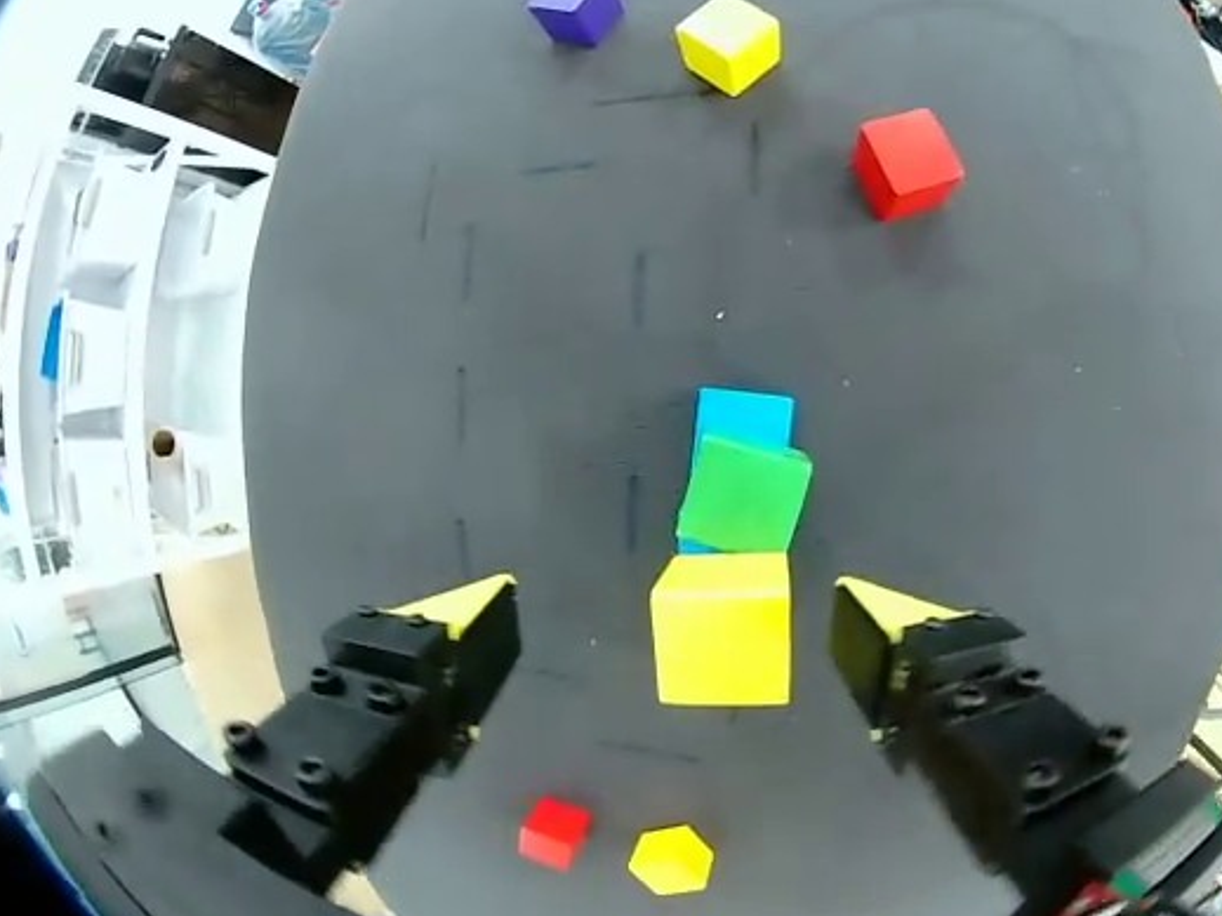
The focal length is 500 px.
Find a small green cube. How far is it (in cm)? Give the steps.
Pixel: (747, 490)
Edge pixels: (690, 481), (799, 511)
Size in pixels = sqrt((799 - 690)**2 + (511 - 481)**2) = 113 px
True size ~ 3.0 cm
Depth = focal length * true size / size in pixels = 500 * 3.0 / 113 = 13.3 cm
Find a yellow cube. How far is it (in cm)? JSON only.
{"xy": [721, 603], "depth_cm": 9.8}
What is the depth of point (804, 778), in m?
0.179
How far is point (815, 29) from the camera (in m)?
0.176
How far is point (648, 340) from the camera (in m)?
0.193
